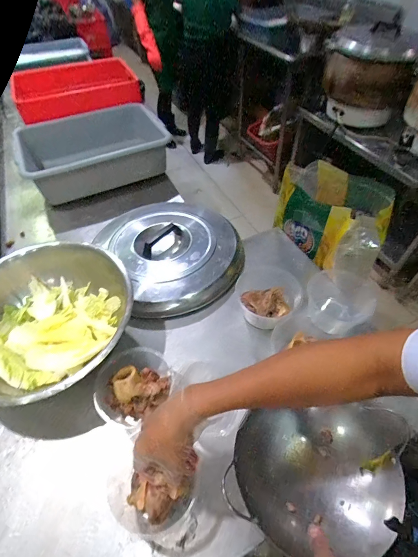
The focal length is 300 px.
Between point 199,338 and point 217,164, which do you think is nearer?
point 199,338

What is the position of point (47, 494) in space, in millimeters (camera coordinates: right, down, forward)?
(-283, 379, 524)

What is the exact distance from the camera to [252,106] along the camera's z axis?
174.6 centimetres

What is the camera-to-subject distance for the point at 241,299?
688 mm

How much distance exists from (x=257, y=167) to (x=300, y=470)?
230.8cm

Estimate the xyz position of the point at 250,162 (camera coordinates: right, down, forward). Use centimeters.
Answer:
(34.0, -96.1, 247.5)

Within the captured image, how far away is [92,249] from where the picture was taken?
0.70 meters

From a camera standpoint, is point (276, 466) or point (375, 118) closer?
point (276, 466)

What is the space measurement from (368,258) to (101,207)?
847mm

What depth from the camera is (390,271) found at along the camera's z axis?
167.2 cm

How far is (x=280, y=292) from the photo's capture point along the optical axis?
0.68 metres

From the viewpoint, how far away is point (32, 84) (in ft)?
3.67

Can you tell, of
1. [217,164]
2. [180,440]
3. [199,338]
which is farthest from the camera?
[217,164]

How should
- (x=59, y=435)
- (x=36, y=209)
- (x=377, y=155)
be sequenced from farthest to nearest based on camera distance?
(x=377, y=155) > (x=36, y=209) > (x=59, y=435)

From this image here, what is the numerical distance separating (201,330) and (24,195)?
835 mm

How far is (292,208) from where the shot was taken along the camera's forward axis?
799mm

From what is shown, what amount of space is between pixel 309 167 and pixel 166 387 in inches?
26.91

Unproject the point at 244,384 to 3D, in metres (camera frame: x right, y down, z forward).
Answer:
(0.045, 0.133, 0.373)

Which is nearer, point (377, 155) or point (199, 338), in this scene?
point (199, 338)

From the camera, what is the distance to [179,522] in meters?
0.49

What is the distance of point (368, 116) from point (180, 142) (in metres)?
1.65

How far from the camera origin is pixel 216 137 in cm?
247.0

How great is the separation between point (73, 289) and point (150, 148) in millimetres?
533
